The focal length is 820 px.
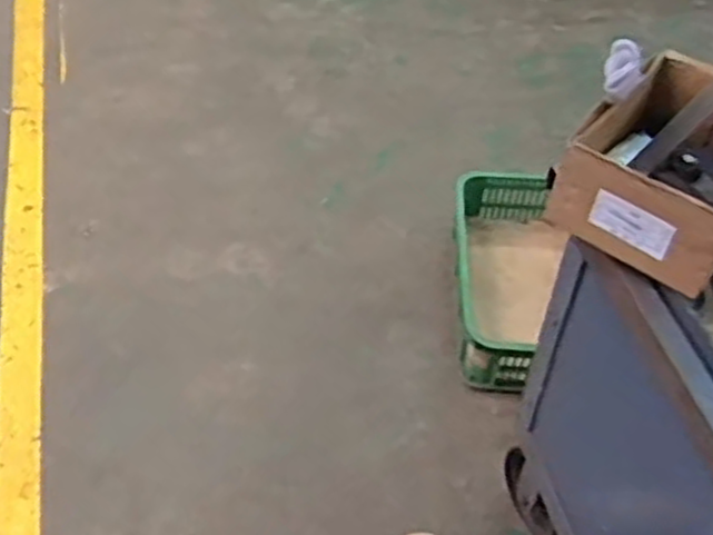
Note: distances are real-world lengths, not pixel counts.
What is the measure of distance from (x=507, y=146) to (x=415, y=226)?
36.8 cm

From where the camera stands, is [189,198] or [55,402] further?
[189,198]

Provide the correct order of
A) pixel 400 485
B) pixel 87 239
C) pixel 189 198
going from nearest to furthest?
pixel 400 485
pixel 87 239
pixel 189 198

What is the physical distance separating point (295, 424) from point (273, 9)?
1.288m

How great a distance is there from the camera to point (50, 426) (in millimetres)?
1372

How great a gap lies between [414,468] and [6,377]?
735 millimetres

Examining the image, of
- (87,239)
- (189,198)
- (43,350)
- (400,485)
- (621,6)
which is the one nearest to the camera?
(400,485)

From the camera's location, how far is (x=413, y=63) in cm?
205.9

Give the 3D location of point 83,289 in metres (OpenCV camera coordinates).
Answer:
(-0.531, 0.044, 1.578)

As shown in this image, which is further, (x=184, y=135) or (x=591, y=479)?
(x=184, y=135)

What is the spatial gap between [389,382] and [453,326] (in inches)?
6.58

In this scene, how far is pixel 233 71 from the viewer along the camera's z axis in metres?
2.098

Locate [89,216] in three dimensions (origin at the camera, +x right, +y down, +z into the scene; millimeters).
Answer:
(-567, -108, 1715)

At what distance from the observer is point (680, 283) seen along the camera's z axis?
0.725 meters

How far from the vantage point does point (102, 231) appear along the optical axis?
171.0 cm

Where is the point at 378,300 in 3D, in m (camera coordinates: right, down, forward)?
(0.042, 0.063, 1.572)

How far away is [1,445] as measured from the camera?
1343 millimetres

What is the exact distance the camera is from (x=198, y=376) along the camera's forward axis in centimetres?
146.1

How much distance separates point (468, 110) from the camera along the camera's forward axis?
1.958 meters

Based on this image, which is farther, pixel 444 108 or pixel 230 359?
pixel 444 108

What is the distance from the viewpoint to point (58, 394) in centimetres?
141.6

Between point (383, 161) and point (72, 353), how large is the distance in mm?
807

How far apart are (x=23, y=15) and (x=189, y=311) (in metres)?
1.199
